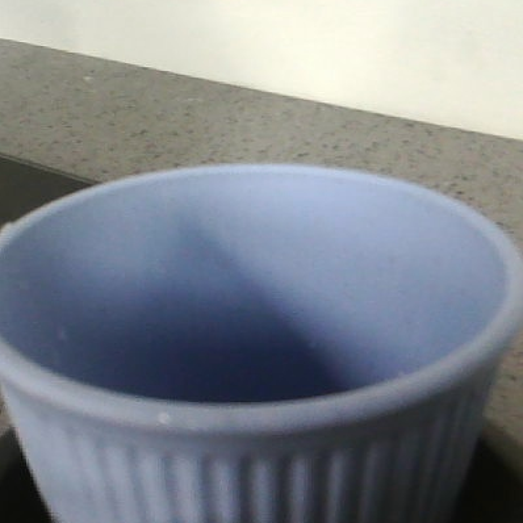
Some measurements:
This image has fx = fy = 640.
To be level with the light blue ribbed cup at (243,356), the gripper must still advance 1.7 cm.
